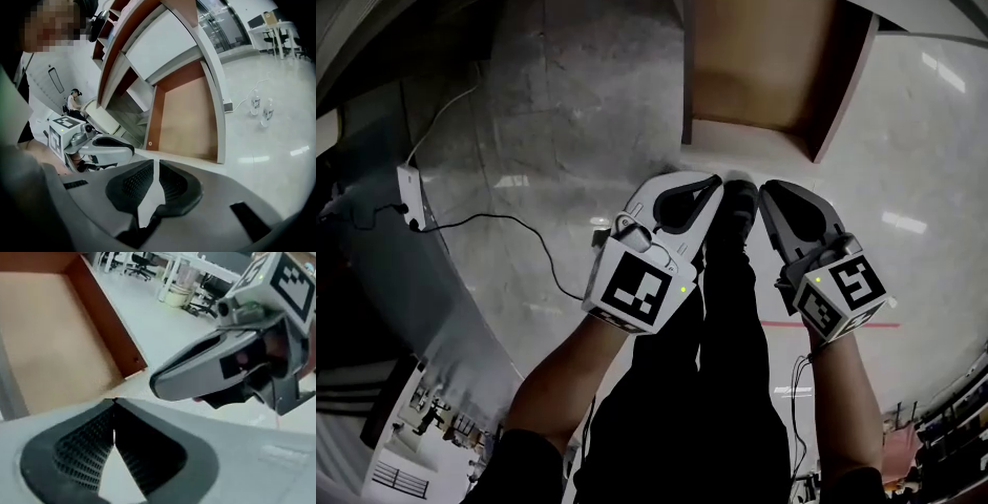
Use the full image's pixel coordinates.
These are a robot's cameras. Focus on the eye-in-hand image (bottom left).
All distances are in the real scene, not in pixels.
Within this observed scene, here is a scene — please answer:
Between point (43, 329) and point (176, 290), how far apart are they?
226.7 centimetres

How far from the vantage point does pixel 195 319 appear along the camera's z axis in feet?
7.264

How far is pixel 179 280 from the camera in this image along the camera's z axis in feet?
6.970

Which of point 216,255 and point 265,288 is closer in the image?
point 265,288

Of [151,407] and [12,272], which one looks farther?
[12,272]

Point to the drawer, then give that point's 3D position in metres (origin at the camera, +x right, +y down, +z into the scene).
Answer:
(45, 338), at (-0.157, -0.047, 0.190)

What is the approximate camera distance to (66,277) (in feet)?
0.776

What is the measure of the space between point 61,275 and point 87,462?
0.315 metres

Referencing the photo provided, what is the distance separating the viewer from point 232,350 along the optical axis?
0.444ft

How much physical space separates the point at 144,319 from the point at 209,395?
5.276 ft

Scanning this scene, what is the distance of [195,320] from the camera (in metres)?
2.178

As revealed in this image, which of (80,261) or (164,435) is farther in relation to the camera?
(80,261)

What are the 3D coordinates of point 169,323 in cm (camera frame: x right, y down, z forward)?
(15.0, -60.5, 180.4)

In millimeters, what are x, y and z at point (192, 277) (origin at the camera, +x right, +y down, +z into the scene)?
(562, -1385, 2050)

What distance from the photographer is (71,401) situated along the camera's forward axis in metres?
0.199

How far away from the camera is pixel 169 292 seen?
2.109m

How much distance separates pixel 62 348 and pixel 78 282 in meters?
0.138

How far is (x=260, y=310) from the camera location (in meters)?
0.141
